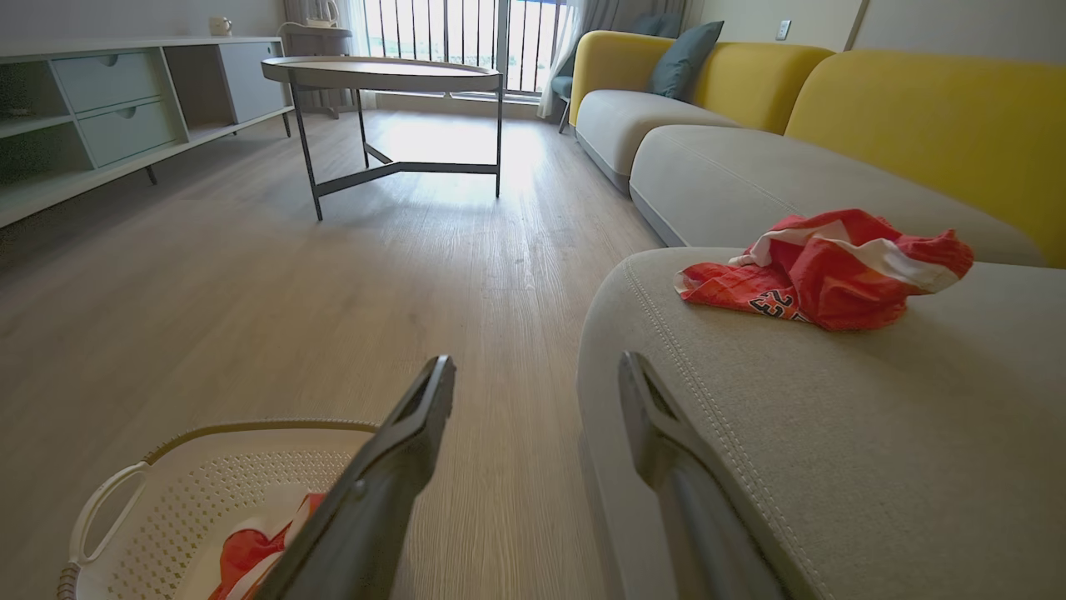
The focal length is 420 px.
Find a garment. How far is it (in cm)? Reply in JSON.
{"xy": [830, 272], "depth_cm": 36.4}
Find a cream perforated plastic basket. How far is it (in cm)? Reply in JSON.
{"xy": [212, 473], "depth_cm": 47.6}
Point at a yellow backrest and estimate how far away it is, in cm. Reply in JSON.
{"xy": [949, 119], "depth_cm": 102.6}
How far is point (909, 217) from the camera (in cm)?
73.3
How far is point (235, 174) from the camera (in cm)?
181.2
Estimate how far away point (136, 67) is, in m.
1.306
